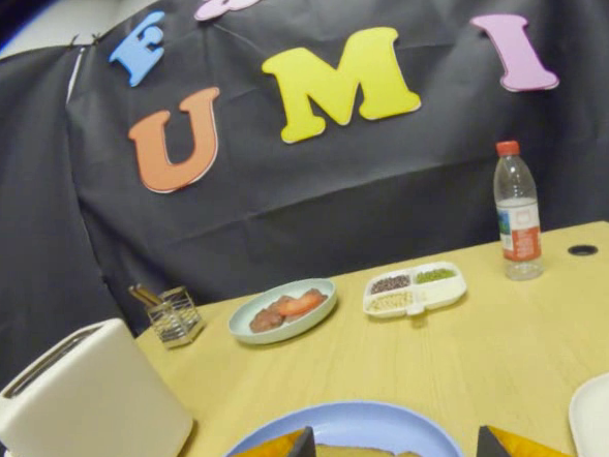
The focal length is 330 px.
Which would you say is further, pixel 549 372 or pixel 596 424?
pixel 549 372

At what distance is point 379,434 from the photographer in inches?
8.16

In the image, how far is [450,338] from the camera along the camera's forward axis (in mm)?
337

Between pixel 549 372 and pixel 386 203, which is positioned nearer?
pixel 549 372

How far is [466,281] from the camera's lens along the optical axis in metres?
0.481

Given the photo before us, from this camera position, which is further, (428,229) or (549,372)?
(428,229)

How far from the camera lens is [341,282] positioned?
67.6cm

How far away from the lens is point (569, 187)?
26.14 inches

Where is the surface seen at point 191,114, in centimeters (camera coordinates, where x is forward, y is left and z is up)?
(90.0, 36.0, 39.5)

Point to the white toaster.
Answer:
(91,414)

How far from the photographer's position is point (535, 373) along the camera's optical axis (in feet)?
0.717

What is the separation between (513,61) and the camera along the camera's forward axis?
0.647 m

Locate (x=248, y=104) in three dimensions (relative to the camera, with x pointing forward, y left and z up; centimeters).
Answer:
(85.8, 17.7, 39.1)

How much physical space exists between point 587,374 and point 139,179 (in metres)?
1.140

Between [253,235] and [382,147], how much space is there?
41.3cm

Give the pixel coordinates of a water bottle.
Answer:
[518,212]

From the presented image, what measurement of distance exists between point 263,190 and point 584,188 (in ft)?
2.796

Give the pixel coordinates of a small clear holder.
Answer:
(174, 315)

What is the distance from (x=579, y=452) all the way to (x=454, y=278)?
37.7 cm

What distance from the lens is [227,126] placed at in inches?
34.57

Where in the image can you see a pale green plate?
(282,310)
